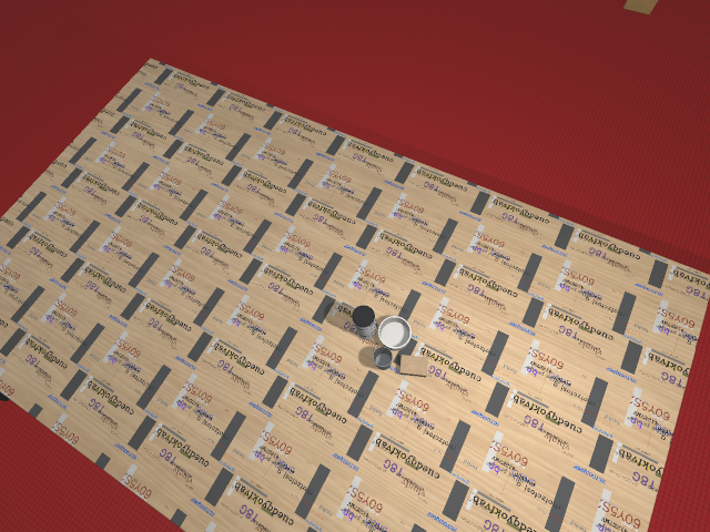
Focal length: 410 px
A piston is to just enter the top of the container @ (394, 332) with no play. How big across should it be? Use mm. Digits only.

75

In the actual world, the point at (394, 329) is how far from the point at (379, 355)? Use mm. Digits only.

76

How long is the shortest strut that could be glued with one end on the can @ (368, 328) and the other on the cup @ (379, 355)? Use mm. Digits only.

43

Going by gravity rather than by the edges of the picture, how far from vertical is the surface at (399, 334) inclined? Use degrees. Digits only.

90

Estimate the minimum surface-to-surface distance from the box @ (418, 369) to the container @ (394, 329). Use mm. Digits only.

14

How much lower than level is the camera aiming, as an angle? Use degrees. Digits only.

67

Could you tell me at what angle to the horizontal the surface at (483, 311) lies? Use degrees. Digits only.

0

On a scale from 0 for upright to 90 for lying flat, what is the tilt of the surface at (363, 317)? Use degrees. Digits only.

90

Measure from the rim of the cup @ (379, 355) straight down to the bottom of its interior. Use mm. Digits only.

66

